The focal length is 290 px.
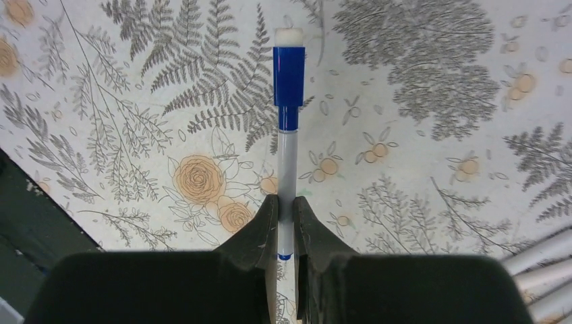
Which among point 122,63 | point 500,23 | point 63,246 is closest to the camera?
point 500,23

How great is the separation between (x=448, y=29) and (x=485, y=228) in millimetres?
139

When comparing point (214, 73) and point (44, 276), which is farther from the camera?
point (44, 276)

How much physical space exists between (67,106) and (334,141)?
205 mm

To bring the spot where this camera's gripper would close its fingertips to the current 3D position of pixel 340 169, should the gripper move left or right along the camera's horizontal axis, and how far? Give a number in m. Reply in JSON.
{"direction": "right", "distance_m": 0.037}

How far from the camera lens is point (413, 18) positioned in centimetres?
17.9

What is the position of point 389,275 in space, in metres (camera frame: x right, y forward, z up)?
(0.011, 0.033, -0.012)

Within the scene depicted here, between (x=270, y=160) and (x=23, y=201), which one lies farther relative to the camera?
(x=23, y=201)

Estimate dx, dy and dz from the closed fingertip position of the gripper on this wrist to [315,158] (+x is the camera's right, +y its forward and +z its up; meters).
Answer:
(0.020, 0.059, 0.023)

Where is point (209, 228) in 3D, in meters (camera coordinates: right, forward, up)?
(-0.063, 0.233, -0.050)

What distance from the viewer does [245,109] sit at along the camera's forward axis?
0.673 ft

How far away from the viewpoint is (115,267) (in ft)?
0.11

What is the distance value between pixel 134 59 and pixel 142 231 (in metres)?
0.14

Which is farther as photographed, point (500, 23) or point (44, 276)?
point (44, 276)

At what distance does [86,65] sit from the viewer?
0.693ft

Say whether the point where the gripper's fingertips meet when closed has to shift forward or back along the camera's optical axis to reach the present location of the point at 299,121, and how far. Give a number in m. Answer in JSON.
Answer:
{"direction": "forward", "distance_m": 0.054}

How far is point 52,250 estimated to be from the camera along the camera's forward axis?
254mm

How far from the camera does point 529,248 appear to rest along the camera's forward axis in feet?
0.68

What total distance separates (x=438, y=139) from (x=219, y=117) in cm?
15.1

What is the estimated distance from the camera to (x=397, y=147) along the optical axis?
0.20 m

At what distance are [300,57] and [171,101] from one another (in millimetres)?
128

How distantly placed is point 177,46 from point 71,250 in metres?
0.20

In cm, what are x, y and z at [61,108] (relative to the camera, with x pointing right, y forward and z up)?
(-17.5, 22.2, 4.4)

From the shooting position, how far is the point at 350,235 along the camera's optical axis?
0.722ft

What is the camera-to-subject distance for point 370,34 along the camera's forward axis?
0.18m

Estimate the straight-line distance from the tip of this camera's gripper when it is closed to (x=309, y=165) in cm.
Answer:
6.5

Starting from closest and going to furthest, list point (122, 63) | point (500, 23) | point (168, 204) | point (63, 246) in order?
1. point (500, 23)
2. point (122, 63)
3. point (168, 204)
4. point (63, 246)
